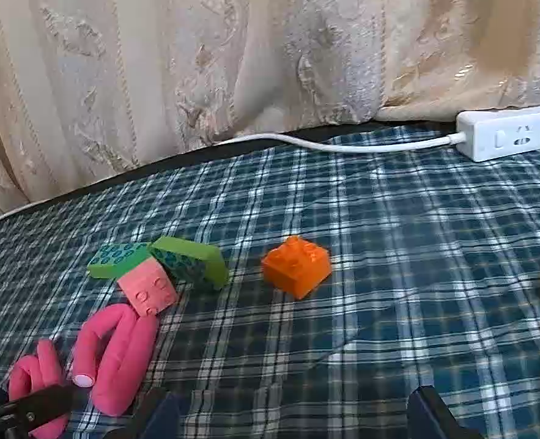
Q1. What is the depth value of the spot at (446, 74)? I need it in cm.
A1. 36.6 centimeters

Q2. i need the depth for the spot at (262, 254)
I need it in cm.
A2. 27.8 centimeters

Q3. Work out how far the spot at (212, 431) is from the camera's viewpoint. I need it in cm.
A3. 16.6 centimeters

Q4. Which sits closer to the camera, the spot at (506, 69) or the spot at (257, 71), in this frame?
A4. The spot at (506, 69)

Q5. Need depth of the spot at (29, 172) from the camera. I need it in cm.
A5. 51.3 centimeters

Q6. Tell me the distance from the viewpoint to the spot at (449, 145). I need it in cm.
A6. 35.6 centimeters

